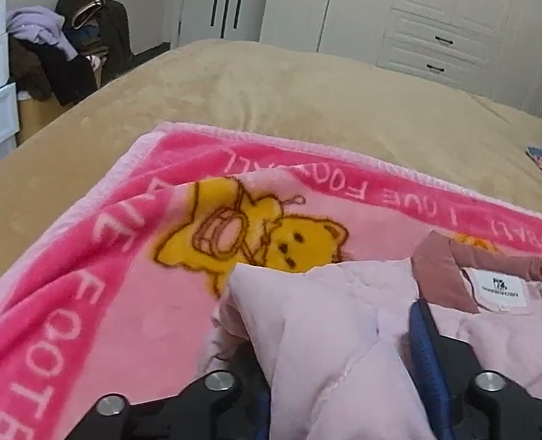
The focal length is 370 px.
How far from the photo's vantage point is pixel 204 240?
1.372 ft

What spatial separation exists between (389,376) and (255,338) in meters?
0.039

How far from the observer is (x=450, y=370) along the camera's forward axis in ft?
0.270

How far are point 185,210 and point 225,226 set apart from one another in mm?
51

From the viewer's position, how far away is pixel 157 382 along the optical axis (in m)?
0.278

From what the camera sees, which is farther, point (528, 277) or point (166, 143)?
point (166, 143)

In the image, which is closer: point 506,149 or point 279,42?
point 506,149

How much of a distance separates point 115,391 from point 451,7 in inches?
99.54

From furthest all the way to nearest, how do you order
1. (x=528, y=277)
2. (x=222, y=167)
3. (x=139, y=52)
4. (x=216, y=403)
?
(x=139, y=52), (x=222, y=167), (x=528, y=277), (x=216, y=403)

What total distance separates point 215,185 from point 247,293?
0.352 metres

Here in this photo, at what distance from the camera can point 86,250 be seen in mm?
360

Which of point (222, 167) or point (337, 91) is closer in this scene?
point (222, 167)

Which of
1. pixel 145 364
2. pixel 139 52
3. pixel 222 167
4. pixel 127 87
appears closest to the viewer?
pixel 145 364

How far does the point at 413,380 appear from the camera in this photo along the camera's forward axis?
90mm

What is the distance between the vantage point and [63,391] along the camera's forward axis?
25.2 cm

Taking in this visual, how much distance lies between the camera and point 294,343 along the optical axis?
9.6 cm

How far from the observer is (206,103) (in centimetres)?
78.8

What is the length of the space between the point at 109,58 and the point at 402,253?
5.752 ft

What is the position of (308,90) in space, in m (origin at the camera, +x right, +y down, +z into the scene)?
(0.094, -0.354, 0.964)

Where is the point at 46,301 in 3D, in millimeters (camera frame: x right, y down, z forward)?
(-226, 76, 309)

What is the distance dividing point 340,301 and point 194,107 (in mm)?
723

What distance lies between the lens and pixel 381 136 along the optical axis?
779 millimetres

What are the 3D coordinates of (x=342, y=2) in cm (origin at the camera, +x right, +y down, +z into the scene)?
(38.6, -138.3, 202.1)
